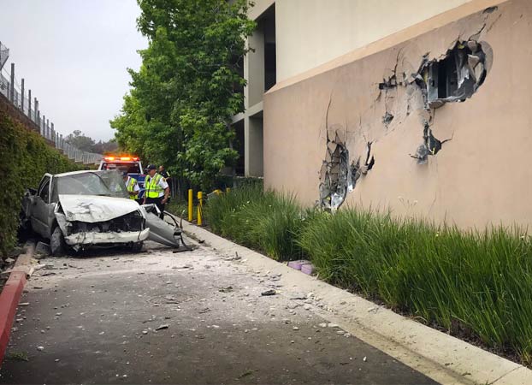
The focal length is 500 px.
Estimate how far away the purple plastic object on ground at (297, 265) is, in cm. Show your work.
Endpoints: (287, 265), (310, 263)
True span ≈ 37.3 cm
Span in the image = sqrt((310 - 287)^2 + (265 - 263)^2) = 23 px
Distance from the camera = focal length * true span / span in the image = 500 * 37.3 / 23 = 810.9 cm
